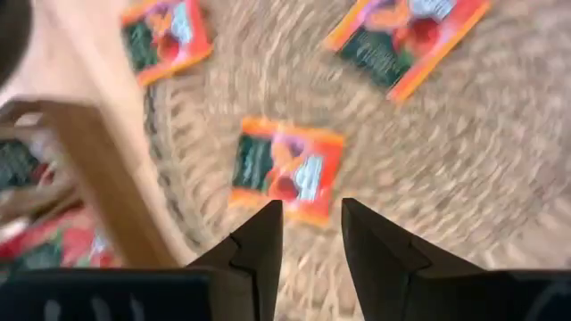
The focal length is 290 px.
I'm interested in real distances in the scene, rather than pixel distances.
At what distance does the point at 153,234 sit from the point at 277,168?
4.89 inches

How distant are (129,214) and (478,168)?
26.0 centimetres

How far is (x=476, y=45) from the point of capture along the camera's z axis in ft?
0.584

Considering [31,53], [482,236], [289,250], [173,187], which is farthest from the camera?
[31,53]

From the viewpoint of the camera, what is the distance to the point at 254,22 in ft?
0.704

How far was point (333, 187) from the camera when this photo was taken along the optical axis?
208 millimetres

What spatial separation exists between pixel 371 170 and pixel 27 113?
262 millimetres

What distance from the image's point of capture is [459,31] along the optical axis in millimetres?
177

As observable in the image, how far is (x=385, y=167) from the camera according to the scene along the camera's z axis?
199 millimetres

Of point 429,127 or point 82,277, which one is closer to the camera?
point 82,277

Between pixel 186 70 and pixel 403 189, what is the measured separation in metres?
0.190

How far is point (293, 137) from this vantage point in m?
0.213

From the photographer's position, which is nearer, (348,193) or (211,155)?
(348,193)

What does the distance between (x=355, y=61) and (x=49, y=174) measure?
240 mm

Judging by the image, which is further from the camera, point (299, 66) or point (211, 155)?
point (211, 155)

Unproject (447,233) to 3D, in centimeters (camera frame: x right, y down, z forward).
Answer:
(10.7, 4.7, 19.2)

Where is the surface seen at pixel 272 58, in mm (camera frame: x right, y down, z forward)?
(-11, -78, 213)

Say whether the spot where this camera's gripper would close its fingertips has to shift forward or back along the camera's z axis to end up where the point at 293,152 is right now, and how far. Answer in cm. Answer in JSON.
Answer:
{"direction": "forward", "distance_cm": 10.2}

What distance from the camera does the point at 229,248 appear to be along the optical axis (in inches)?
2.68

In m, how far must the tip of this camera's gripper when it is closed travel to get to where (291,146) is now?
0.108

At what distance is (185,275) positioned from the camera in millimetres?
36

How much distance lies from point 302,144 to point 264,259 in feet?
0.485

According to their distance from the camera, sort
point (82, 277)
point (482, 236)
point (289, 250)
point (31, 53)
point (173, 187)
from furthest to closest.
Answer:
point (31, 53)
point (173, 187)
point (289, 250)
point (482, 236)
point (82, 277)

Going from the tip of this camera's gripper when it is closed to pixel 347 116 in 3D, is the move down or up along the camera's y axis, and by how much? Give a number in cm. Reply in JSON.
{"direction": "up", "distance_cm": 5.2}

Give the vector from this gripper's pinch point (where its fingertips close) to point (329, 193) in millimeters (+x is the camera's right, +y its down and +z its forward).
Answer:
(20, 2, 97)

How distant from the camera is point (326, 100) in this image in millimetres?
205

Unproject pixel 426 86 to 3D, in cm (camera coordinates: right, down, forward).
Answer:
(9.0, -5.0, 18.7)
